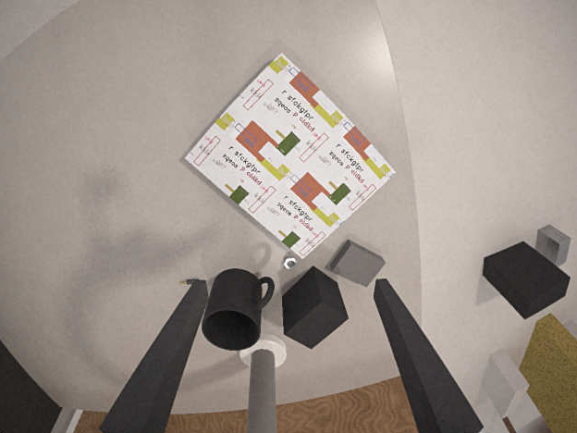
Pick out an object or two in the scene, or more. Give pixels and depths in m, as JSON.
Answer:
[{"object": "mug", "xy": [238, 298], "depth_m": 0.403}, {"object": "nut", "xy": [290, 265], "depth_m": 0.468}, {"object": "box", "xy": [290, 157], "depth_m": 0.372}]

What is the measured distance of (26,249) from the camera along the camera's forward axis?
0.443 metres

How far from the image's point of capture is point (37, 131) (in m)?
0.363

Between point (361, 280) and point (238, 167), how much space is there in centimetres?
26.3

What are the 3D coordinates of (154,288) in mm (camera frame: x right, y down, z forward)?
(-235, 126, 483)

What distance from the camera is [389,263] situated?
0.484 metres

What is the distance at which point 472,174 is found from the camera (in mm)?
1203

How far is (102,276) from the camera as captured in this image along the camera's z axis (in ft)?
1.543

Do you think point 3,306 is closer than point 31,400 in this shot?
Yes

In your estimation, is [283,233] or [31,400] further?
[31,400]

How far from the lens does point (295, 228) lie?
409 mm

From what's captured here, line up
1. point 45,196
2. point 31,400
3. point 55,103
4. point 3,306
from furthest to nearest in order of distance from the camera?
point 31,400
point 3,306
point 45,196
point 55,103

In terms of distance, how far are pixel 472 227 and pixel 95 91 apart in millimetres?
1560

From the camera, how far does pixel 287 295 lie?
48.3 cm

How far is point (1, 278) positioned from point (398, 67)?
4.729 ft

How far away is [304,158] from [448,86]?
1050mm

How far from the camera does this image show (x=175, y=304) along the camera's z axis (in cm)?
49.8

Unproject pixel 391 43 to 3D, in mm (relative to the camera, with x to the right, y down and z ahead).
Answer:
(401, -671, 983)
